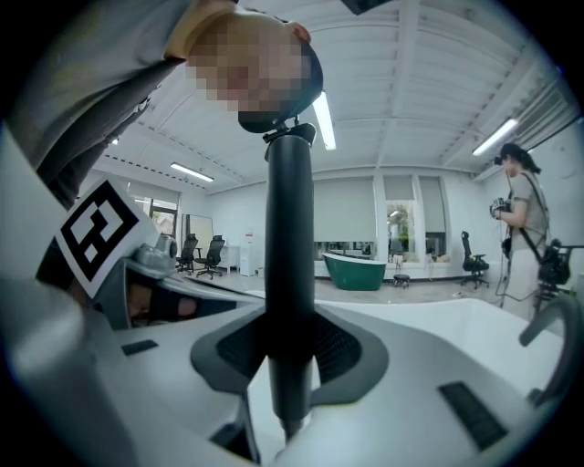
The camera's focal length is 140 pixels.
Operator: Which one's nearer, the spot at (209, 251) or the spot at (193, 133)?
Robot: The spot at (193, 133)
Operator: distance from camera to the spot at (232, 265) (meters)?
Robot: 3.75 m
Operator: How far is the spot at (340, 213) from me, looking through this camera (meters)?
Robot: 3.29 m
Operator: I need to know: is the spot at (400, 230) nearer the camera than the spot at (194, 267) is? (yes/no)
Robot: Yes
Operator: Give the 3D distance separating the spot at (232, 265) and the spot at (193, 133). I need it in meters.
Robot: 3.36 m
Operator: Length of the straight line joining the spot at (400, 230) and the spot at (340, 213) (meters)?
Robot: 1.50 m
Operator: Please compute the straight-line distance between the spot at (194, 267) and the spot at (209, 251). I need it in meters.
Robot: 1.05 m
